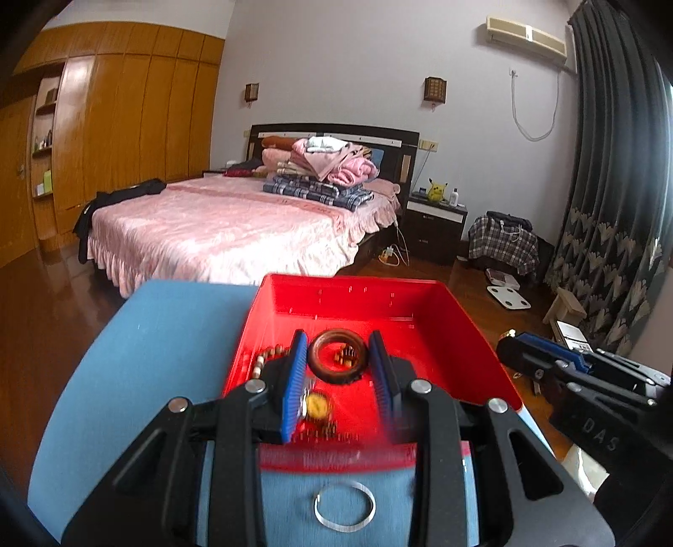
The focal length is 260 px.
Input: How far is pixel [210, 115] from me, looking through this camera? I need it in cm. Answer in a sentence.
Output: In camera coordinates, pixel [210, 115] has a depth of 278.0cm.
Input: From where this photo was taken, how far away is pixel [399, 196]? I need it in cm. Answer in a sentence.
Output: The camera sees pixel [399, 196] at a depth of 219.8cm.
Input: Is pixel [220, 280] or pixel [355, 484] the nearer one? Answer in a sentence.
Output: In the comparison between pixel [220, 280] and pixel [355, 484], the closer to the camera is pixel [355, 484].
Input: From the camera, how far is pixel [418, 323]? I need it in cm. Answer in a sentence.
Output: Relative to the camera, pixel [418, 323] sits at a depth of 36.6cm.
